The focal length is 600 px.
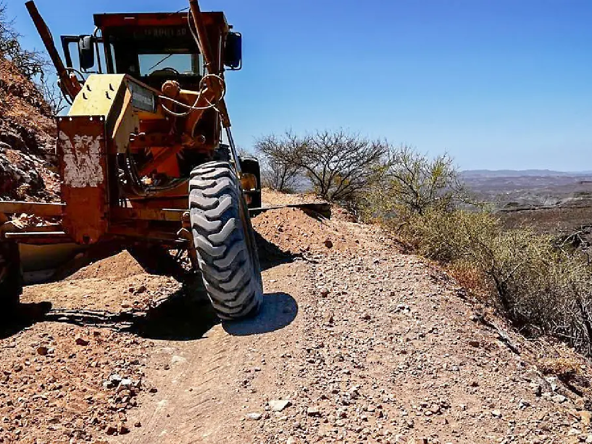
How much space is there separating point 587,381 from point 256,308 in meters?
2.80

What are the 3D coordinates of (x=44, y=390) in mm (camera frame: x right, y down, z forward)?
(-1509, 1010, 3543)

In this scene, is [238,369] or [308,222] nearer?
[238,369]

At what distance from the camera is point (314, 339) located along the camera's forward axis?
13.6ft

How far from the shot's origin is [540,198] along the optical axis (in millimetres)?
34677

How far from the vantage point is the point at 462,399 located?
133 inches

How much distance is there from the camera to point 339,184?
19.3 m

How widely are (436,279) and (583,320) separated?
7.52ft

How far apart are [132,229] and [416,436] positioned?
2.76 meters

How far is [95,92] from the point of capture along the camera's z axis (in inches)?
181

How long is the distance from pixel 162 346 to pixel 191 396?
3.28ft

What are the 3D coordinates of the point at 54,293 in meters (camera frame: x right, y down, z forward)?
(-2.41, 0.71, 5.91)

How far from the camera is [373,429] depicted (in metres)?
2.98

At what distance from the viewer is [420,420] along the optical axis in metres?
3.11

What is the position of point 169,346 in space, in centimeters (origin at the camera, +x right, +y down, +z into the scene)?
(-95, 94, 450)

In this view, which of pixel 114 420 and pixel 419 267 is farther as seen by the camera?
pixel 419 267

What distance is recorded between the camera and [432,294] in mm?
5237

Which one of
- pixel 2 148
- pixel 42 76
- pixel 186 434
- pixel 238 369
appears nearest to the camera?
pixel 186 434

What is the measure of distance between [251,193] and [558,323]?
4.29m

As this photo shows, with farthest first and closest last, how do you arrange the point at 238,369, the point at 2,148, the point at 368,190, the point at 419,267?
the point at 368,190, the point at 2,148, the point at 419,267, the point at 238,369

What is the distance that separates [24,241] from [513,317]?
5498 mm

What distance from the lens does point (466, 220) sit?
35.7ft

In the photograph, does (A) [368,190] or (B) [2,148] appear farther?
(A) [368,190]
